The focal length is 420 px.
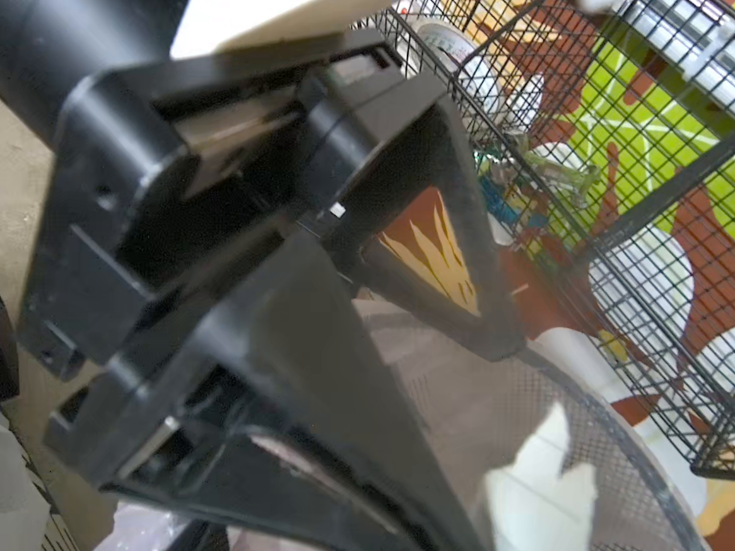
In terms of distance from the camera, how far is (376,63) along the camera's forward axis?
0.360ft

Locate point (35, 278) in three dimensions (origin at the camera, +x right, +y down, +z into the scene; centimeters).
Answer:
(-5.4, 0.0, 6.6)

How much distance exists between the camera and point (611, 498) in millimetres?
220

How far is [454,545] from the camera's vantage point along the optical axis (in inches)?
2.82

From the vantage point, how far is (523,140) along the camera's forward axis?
1.324ft

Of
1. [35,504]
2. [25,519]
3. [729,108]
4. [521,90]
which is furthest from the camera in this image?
[521,90]

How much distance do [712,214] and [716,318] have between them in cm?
7.3

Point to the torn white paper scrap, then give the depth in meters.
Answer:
[540, 538], 0.074 meters

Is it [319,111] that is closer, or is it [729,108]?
[319,111]

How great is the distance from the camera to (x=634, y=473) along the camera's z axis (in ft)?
0.70

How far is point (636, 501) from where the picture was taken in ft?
0.70

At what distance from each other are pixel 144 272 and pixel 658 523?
250 mm

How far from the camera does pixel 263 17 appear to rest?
68 millimetres

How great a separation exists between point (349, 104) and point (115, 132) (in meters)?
0.05

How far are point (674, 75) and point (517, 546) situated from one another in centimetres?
34.1

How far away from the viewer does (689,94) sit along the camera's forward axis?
29.9 cm

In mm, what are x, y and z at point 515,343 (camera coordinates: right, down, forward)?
(49, 21, 144)

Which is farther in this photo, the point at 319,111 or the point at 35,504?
the point at 35,504
